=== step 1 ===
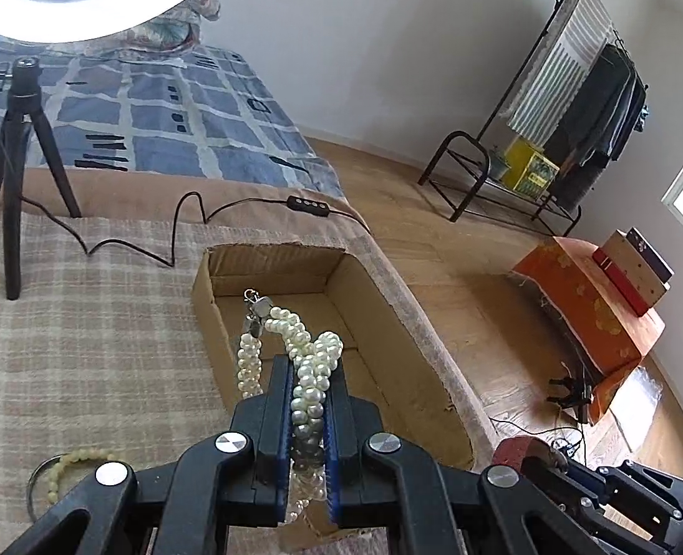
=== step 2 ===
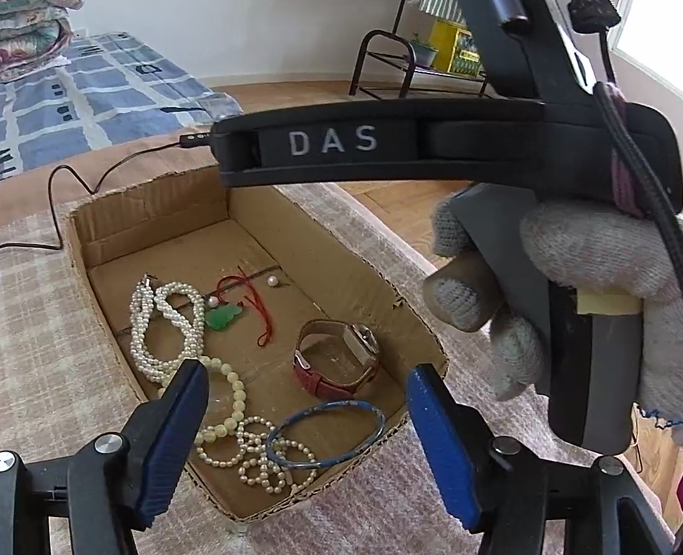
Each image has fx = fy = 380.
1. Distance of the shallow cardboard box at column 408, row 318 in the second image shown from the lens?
The depth is 26 cm.
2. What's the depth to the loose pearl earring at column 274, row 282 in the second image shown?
Around 32 cm.
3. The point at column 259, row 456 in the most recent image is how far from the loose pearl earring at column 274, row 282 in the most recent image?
That's roughly 15 cm.
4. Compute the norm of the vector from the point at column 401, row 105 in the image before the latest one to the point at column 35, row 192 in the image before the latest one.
Just about 183 cm.
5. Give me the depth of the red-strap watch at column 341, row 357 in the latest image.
Looks like 28 cm.
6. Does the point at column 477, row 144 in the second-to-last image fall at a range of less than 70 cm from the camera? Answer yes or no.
no
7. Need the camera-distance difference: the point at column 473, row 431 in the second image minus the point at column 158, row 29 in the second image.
Something like -108 cm.
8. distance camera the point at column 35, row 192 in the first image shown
33 cm from the camera.
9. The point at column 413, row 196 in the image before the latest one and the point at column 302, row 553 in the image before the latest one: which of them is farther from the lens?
The point at column 413, row 196 in the image before the latest one is the more distant one.
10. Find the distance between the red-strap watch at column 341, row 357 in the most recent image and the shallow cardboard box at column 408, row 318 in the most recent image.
Roughly 6 cm in a straight line.
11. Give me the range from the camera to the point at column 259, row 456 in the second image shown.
The point at column 259, row 456 in the second image shown sits about 21 cm away.
